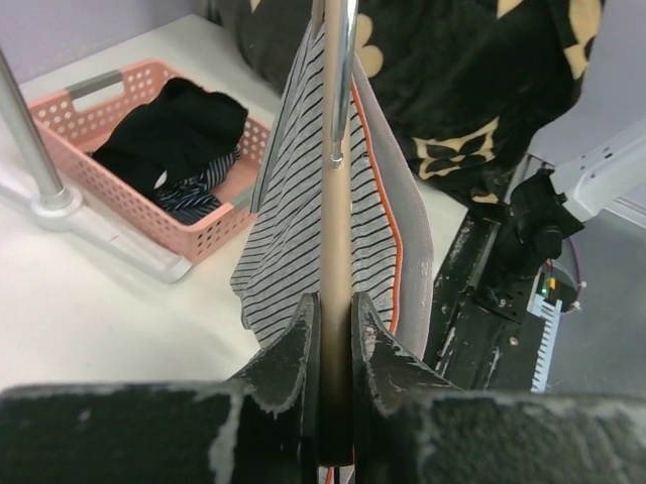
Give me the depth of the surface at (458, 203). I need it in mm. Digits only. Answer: 703
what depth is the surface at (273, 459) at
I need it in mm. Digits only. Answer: 55
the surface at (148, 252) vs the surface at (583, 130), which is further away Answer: surface at (583, 130)
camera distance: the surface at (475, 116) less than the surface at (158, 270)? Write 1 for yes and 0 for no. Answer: 0
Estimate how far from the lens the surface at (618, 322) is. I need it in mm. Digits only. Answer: 599
